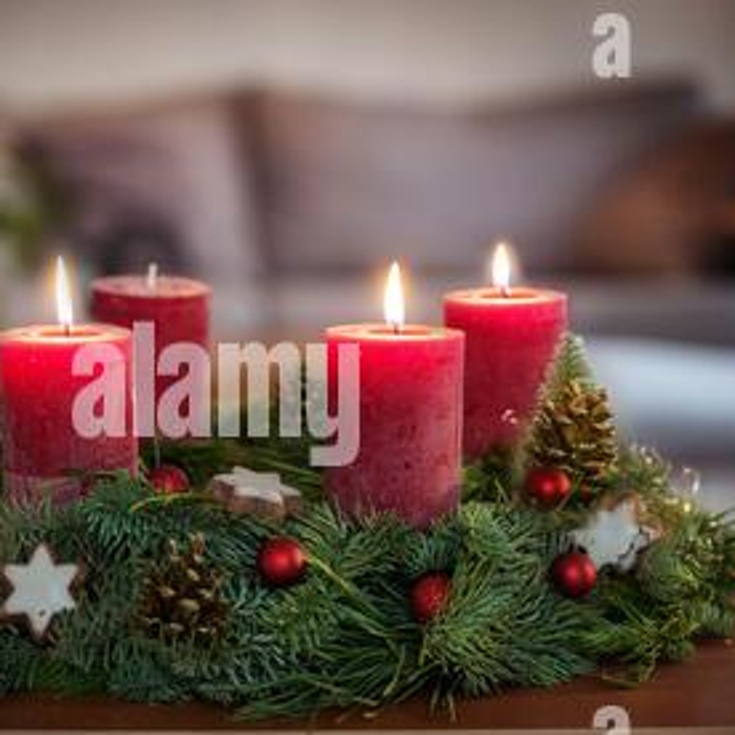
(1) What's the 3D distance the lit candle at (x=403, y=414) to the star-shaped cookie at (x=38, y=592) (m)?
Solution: Just about 0.209 m.
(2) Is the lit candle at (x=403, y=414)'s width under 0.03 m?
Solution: No
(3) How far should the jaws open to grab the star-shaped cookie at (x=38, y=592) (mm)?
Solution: It's about 41 mm across.
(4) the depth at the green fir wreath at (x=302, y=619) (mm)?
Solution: 1367 mm, roughly.
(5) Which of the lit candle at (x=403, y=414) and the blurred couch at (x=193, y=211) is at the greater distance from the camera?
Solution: The farther one is the blurred couch.
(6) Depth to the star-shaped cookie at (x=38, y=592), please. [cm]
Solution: 138.1 cm or so.
